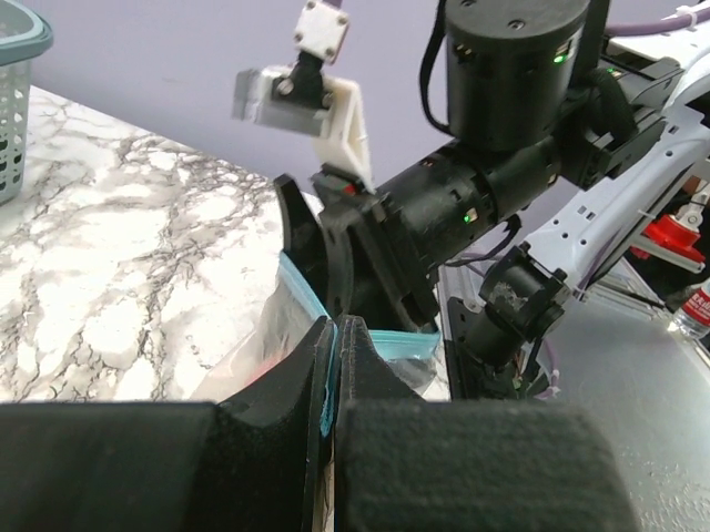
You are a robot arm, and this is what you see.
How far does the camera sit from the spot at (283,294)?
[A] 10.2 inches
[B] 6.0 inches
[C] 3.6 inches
[A]

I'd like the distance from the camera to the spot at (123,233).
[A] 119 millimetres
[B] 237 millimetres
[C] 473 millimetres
[C]

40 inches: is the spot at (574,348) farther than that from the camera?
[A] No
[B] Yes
[A]

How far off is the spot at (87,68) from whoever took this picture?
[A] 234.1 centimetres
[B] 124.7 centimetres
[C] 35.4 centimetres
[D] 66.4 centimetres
[D]

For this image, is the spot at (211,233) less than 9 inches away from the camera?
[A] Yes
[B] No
[B]

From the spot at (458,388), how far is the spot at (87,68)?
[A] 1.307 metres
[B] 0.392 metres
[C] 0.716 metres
[C]

